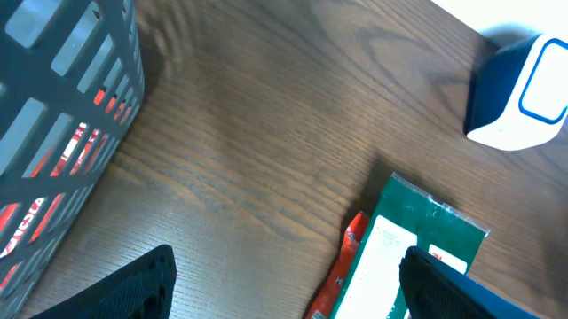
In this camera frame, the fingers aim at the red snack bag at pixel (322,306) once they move down.
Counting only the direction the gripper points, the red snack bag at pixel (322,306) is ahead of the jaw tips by 12.1 cm.
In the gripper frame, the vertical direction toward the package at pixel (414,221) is down.
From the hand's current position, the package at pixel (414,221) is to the right.
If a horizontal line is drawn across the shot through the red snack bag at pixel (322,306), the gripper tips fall above it.
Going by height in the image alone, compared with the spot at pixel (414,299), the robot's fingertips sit higher.
